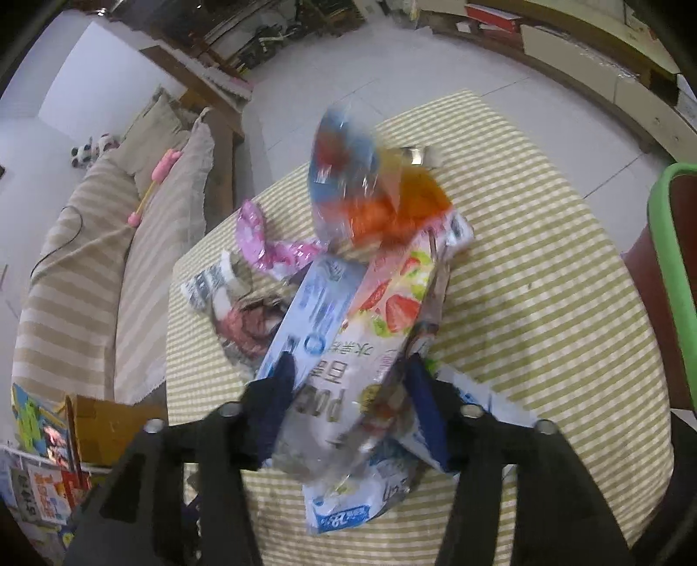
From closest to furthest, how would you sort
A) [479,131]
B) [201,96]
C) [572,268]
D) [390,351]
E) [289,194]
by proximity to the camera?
[390,351] → [572,268] → [479,131] → [289,194] → [201,96]

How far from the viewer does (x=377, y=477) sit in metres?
0.123

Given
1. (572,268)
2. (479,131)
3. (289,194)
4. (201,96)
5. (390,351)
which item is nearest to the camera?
(390,351)

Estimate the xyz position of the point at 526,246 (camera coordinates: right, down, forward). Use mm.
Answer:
(129, -34, 161)

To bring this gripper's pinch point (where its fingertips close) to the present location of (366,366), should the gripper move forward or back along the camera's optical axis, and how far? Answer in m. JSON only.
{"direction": "back", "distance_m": 0.019}

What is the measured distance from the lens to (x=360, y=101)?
1.080m

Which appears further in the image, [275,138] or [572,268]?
[275,138]

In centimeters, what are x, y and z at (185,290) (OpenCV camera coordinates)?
(-19.1, -0.4, 27.1)

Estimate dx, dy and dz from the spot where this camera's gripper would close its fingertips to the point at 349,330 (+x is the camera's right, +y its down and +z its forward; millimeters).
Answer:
(-1, -19, -4)

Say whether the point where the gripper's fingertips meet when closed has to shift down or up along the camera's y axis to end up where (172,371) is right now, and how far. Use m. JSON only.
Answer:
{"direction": "down", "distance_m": 0.076}

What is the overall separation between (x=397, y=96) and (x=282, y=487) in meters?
1.355

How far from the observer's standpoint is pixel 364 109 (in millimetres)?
1036

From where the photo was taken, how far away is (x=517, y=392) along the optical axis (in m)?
0.138

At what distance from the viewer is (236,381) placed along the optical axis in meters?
0.250

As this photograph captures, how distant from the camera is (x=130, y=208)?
39.35 inches

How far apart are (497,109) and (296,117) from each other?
1105mm

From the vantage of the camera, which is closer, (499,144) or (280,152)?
(499,144)

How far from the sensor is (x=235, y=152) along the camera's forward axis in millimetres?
1539

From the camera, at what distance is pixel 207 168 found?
33.97 inches

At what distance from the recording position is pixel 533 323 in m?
0.146

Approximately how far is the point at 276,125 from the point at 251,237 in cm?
155.3

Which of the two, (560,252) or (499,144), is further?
(499,144)

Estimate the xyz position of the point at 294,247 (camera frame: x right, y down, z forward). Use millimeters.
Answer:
(-50, -43, 241)

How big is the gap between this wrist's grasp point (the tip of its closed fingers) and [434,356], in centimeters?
7.2

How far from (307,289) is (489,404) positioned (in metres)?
0.128

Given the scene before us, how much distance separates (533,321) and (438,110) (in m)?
0.246

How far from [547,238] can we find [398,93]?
47.70 inches
